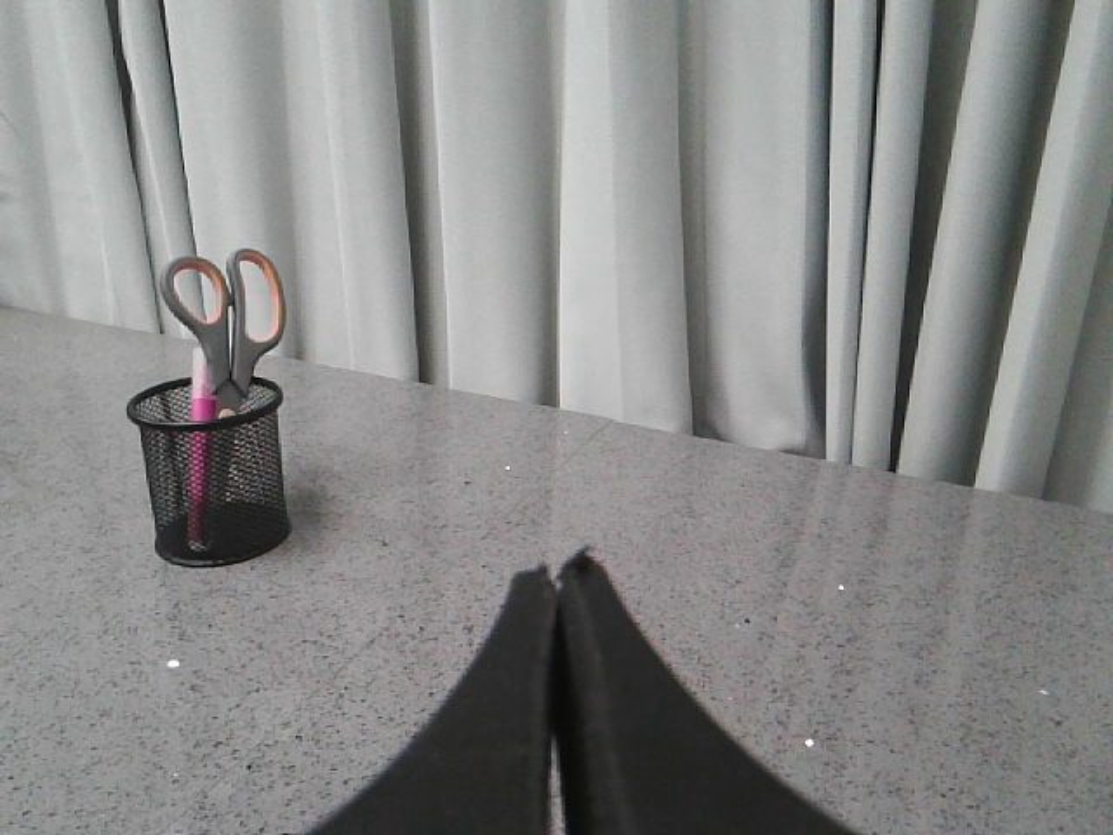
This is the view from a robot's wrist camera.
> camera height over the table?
28.8cm
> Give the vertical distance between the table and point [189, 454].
7.3cm
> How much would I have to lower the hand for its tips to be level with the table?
21.7cm
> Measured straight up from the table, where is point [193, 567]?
0.0cm
